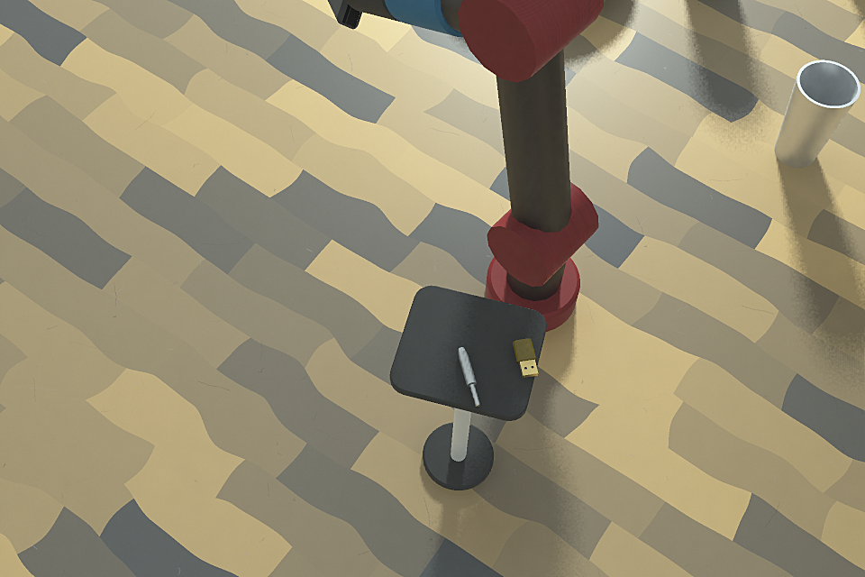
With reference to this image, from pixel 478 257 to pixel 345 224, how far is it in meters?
0.148

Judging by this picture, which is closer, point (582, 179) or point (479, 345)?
point (479, 345)

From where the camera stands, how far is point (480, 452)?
1.020 meters

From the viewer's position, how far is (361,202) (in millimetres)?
1175

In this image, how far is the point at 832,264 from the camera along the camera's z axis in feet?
3.759

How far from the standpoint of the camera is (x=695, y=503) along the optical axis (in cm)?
100.7

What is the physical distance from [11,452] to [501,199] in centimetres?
55.8

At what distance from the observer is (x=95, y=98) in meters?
1.241

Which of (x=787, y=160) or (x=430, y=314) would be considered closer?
(x=430, y=314)

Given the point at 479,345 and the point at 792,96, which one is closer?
the point at 479,345

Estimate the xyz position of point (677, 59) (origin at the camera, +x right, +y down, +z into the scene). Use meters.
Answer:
(0.292, -0.272, 1.290)

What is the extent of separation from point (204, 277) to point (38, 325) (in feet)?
0.562

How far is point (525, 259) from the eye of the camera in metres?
0.993

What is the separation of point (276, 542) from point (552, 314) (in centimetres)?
34.3

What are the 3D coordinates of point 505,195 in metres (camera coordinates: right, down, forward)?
(0.080, -0.102, 1.183)

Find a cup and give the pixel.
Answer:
[812, 116]

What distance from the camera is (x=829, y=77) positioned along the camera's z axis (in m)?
1.154

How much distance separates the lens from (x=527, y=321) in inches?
33.42
